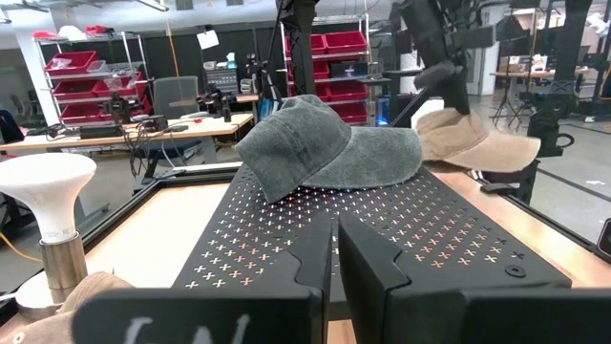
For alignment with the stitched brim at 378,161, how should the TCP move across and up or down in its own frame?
Right by 6.1 centimetres and down by 4.0 centimetres

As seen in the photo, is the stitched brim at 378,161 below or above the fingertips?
Above

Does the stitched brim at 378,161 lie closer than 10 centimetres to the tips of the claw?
No

